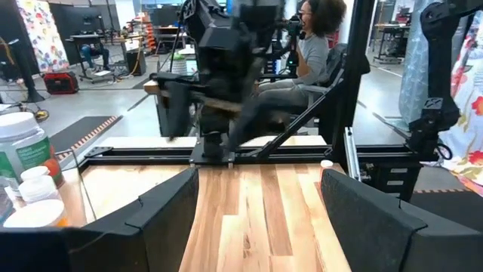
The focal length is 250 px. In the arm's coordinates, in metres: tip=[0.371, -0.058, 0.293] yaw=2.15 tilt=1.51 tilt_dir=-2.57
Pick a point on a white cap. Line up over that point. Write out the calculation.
White cap: pixel (17, 122)
Spot straight below the gripper: below the picture
Error right in the picture ≈ -0.316 m
Error up in the picture ≈ 0.216 m
Picture right, in the arm's axes = (cos(yaw), sin(yaw)) = (cos(2.15), sin(2.15)) = (-0.547, 0.837)
Picture up, in the arm's axes = (-sin(yaw), cos(yaw)) = (-0.837, -0.547)
Move = error right · picture right + error up · picture up = -0.316 · (-0.547, 0.837) + 0.216 · (-0.837, -0.547) = (-0.008, -0.383) m
Goal = tip + move = (0.371, -0.058) + (-0.008, -0.383) = (0.363, -0.441) m
Distance to move = √((-0.008)² + (-0.383)²) = 0.383 m
Lined up before moving (within 0.02 m)? 0.383 ≥ 0.02, so no
